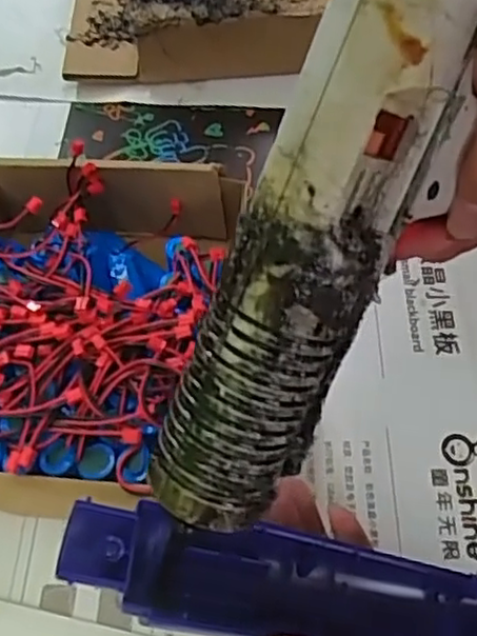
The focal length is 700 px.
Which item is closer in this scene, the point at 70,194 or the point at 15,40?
the point at 70,194

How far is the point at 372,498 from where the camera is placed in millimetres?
317

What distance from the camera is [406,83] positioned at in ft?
0.54

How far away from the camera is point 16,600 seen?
306 millimetres

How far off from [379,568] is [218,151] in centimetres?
26.1

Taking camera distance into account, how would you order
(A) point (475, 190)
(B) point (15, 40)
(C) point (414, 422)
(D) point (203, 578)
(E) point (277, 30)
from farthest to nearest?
(B) point (15, 40) > (E) point (277, 30) > (C) point (414, 422) > (D) point (203, 578) > (A) point (475, 190)

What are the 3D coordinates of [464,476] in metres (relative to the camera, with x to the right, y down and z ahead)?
(0.100, 0.069, 0.318)

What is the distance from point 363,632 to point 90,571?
0.10 meters

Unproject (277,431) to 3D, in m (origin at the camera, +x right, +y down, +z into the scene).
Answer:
(0.011, 0.032, 0.204)

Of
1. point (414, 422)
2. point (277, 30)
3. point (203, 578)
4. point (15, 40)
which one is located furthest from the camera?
point (15, 40)

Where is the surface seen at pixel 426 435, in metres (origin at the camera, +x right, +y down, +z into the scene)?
(0.087, 0.053, 0.328)

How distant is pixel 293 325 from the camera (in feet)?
0.62

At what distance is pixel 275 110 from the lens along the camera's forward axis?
1.451ft

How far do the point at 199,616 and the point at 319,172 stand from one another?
0.478ft

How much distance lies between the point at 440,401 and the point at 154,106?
0.26 metres

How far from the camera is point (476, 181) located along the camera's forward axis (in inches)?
8.14

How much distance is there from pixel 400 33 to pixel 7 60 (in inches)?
15.34

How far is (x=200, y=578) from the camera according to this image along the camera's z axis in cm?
24.4

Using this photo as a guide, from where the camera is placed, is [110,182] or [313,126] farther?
[110,182]

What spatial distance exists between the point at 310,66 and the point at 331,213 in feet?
0.12

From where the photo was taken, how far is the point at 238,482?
0.21 meters

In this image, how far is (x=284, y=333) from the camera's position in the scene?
0.19m

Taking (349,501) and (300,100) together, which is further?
(349,501)
